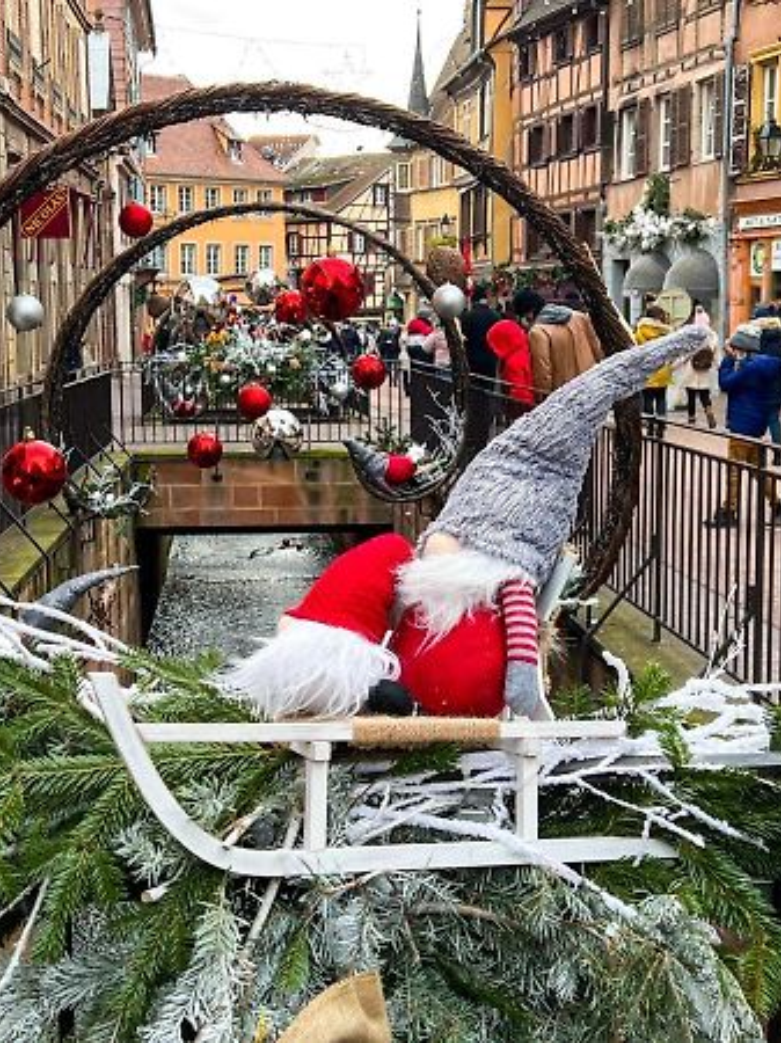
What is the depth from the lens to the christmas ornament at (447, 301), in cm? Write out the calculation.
Edge pixels: (449, 282), (449, 320)
Physical size across the view: about 23.8 cm
Size in the image = 320 - 282 = 38 px
Focal length: about 1550 px
Distance from the camera = focal length * physical size / size in the image = 1550 * 23.8 / 38 = 970.8 cm
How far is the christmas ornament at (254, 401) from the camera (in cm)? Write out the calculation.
Edge pixels: (254, 382), (254, 420)
Physical size across the view: about 30.3 cm
Size in the image = 420 - 382 = 38 px
Distance from the camera = focal length * physical size / size in the image = 1550 * 30.3 / 38 = 1235.9 cm
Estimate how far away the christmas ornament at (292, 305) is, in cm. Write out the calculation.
Edge pixels: (291, 289), (291, 325)
Physical size across the view: about 29.1 cm
Size in the image = 325 - 289 = 36 px
Distance from the camera = focal length * physical size / size in the image = 1550 * 29.1 / 36 = 1252.9 cm
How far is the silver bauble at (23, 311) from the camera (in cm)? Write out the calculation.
Edge pixels: (6, 313), (45, 313)
Physical size across the view: about 20.5 cm
Size in the image = 45 - 6 = 39 px
Distance from the camera = focal length * physical size / size in the image = 1550 * 20.5 / 39 = 814.7 cm
